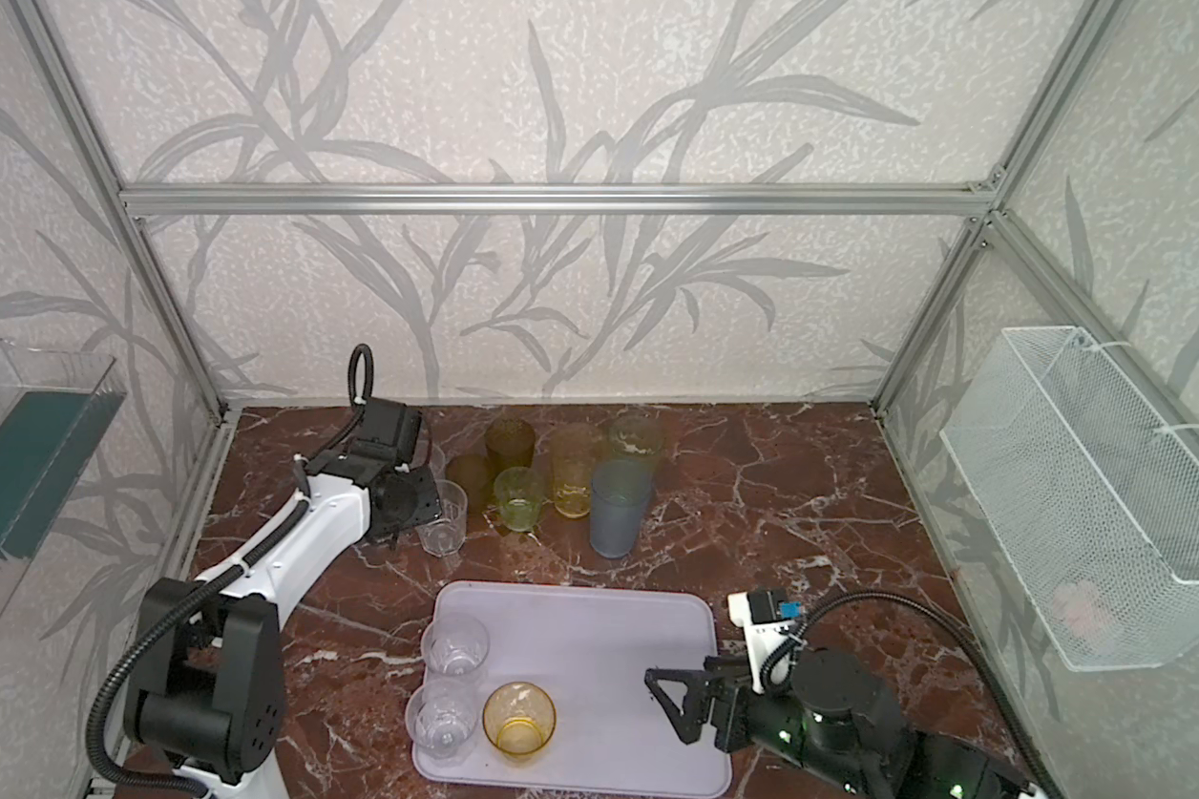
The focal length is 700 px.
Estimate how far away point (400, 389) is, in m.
1.271
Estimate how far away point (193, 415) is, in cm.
122.5
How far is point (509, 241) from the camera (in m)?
1.048
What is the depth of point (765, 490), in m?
1.123
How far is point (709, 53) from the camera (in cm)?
85.5
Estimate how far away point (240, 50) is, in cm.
84.1
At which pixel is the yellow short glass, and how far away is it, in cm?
(520, 717), 86.9 cm
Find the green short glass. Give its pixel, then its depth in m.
(520, 490), 1.072 m
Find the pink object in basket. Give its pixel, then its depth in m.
(1075, 602), 0.766 m
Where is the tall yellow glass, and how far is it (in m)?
(569, 450), 1.048 m
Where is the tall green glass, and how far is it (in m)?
(636, 426), 1.270 m
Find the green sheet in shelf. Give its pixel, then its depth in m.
(15, 489), 0.646 m
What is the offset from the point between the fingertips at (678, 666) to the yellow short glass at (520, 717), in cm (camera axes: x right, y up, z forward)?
-16.4, -10.2, 13.7
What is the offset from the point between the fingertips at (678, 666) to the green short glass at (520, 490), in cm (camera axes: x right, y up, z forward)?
-16.4, 17.2, 34.0
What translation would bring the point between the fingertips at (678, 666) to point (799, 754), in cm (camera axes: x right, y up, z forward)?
7.6, -3.9, -12.7
